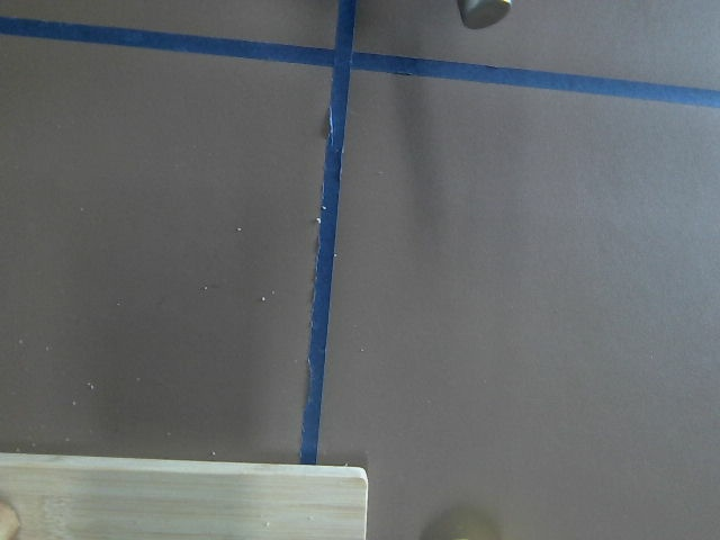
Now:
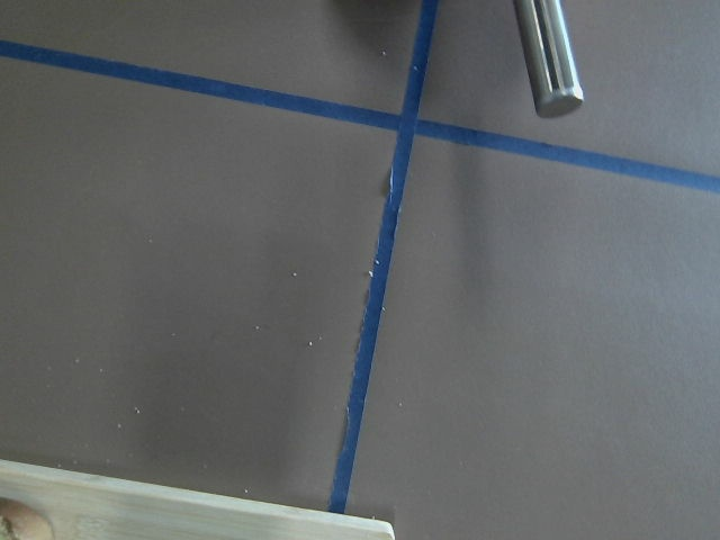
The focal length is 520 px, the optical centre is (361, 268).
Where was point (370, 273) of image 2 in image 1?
[318, 220]
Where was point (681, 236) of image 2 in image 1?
[635, 151]
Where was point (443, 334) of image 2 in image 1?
[400, 275]
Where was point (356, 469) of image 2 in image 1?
[323, 421]
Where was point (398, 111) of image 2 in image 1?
[332, 45]
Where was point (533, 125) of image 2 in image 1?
[476, 47]
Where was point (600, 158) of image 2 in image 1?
[547, 76]
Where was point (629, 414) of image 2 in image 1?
[595, 337]
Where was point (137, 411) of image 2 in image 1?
[91, 386]
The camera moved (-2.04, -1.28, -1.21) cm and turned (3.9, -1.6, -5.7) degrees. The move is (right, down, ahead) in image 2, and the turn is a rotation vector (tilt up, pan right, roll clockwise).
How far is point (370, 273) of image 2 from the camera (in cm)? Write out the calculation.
Match in image 1: (318, 220)
Lens distortion: small
Corrected for the turn = (318, 220) rotated by (-3.9, 1.6, 5.7) degrees = (336, 252)
Parallax in x = 336 - 370 = -34 px
Pixels from centre = 336 - 361 = -25 px
Depth = (focal length * move right - pixels from centre * move ahead) / parallax = (520 * (-2.04) - (-25) * (-1.21)) / (-34) = (-1060.8 - 30.25) / (-34) = -1091.05 / (-34) = 32.1 cm
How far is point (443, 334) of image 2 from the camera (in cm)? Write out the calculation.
Match in image 1: (400, 275)
Lens distortion: small
Corrected for the turn = (400, 275) rotated by (-3.9, 1.6, 5.7) degrees = (412, 315)
Parallax in x = 412 - 443 = -31 px
Pixels from centre = 412 - 361 = 51 px
Depth = (focal length * move right - pixels from centre * move ahead) / parallax = (520 * (-2.04) - 51 * (-1.21)) / (-31) = (-1060.8 - (-61.71)) / (-31) = -999.09 / (-31) = 32.2 cm
